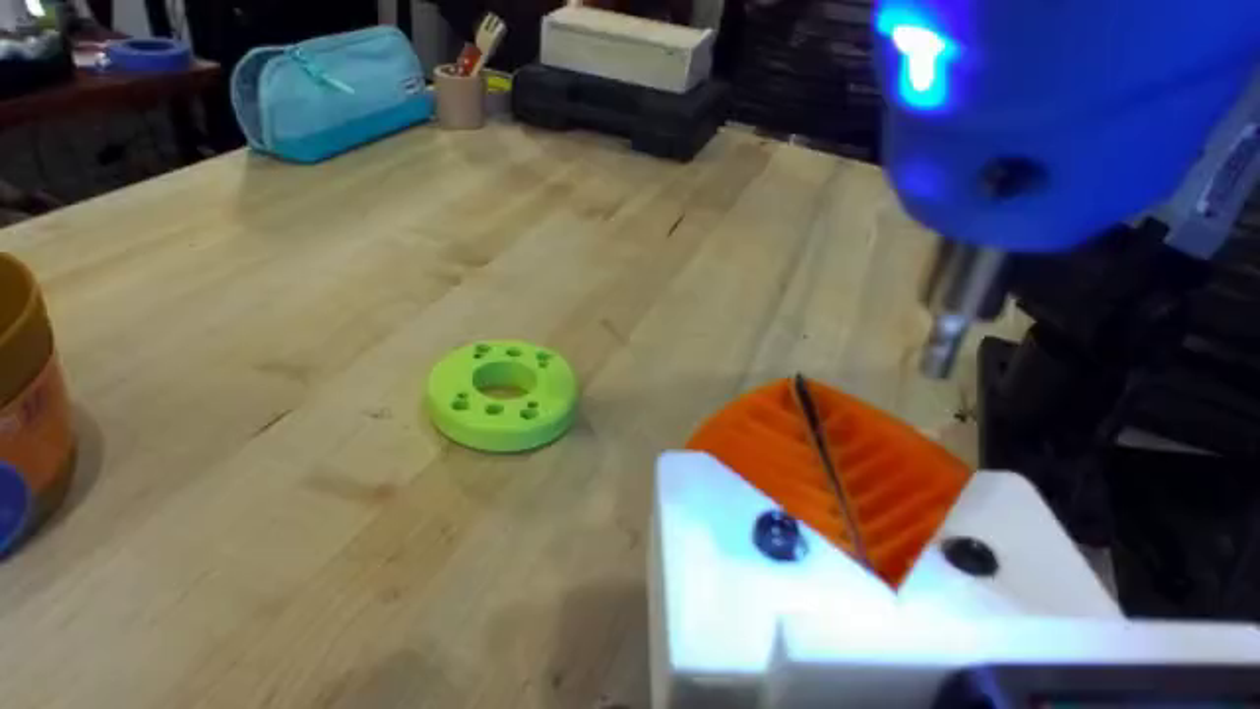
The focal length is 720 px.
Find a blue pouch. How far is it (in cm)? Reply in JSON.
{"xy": [329, 91], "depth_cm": 70.4}
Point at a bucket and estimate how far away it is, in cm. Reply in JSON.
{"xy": [36, 436], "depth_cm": 31.3}
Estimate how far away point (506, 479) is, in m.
0.393
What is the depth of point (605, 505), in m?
0.386
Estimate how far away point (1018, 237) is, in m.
0.086
